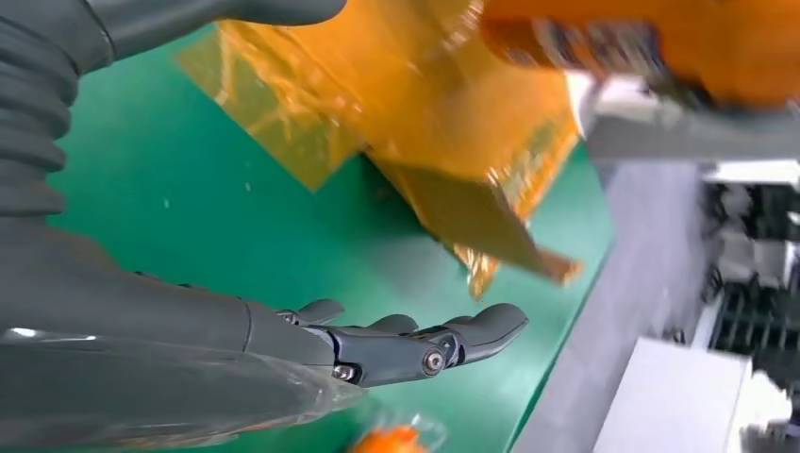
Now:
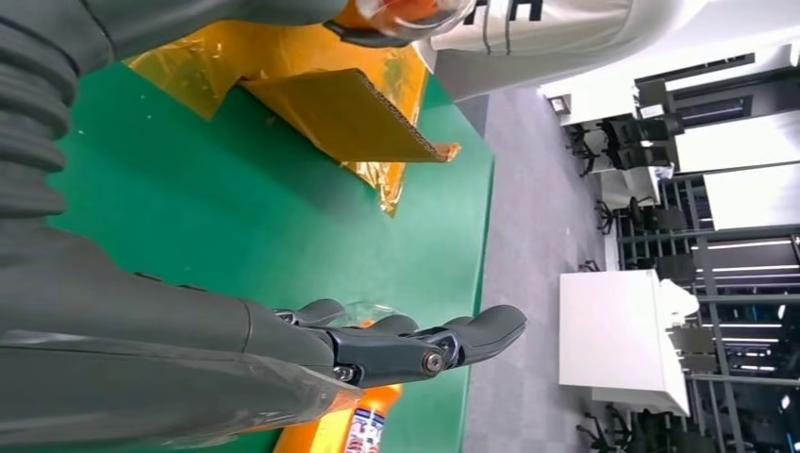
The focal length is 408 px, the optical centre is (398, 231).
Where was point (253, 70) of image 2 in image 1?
[380, 137]
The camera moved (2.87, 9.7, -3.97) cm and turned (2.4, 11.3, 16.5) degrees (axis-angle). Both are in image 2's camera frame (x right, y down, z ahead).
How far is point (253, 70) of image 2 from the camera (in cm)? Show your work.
Match in image 1: (380, 137)
Lens distortion: small
Without the rotation = (380, 137) rotated by (-2.4, -11.3, -16.5) degrees = (275, 173)
Shift in y = 173 - 70 = 103 px
Pixels from centre = 173 - 231 = -58 px
Depth = (focal length * move down - pixels from centre * move ahead) / shift = (408 * 9.7 - (-58) * (-3.97)) / 103 = (3957.6 - 230.26) / 103 = 3727.34 / 103 = 36.2 cm
